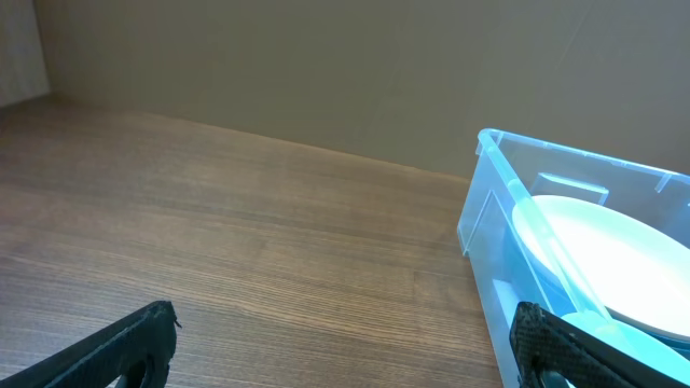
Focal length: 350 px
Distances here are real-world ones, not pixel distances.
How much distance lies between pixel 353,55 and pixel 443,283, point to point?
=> 36.4cm.
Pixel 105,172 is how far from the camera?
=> 42.8cm.
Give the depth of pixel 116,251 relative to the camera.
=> 32.5cm.
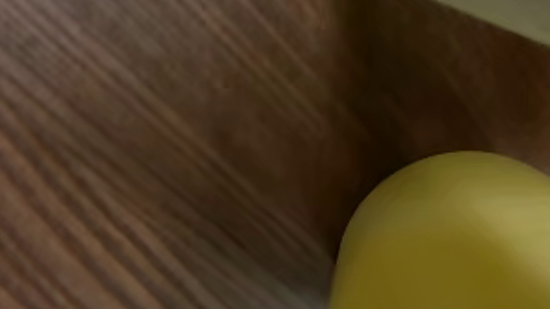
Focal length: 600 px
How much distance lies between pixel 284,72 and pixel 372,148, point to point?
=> 2.7cm.
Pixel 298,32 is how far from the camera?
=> 13.0cm.
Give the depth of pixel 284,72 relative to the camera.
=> 13.1cm.
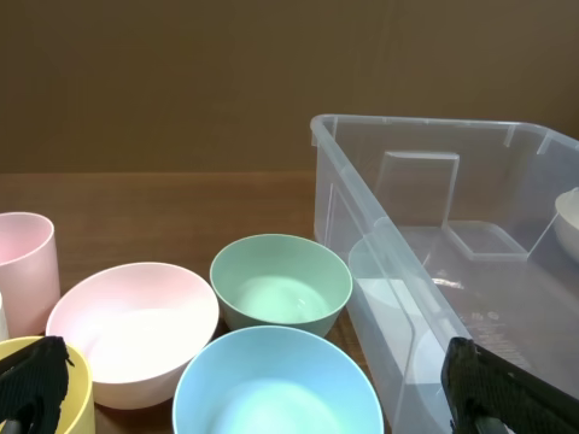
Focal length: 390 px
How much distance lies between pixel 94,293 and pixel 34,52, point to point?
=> 37.2cm.
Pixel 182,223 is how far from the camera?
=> 46.8cm.
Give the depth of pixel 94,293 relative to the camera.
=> 29.8cm.
